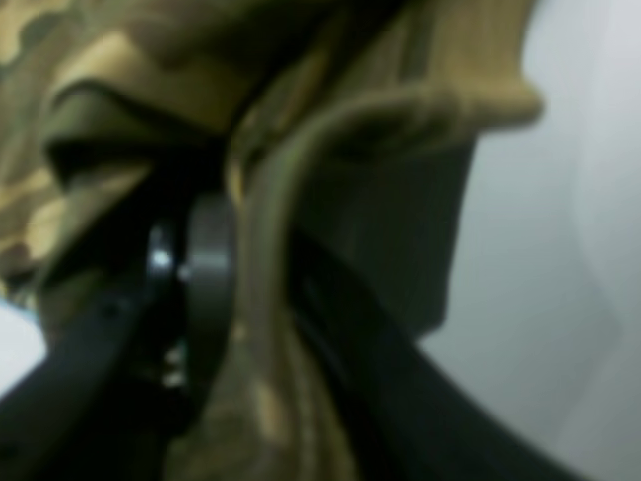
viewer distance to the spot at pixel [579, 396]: 14 cm.
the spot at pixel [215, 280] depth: 9 cm.
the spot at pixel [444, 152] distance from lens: 14 cm.
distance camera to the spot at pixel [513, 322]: 14 cm.
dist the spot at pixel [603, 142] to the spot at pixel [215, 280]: 10 cm.
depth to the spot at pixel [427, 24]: 13 cm.
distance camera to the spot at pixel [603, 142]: 14 cm.
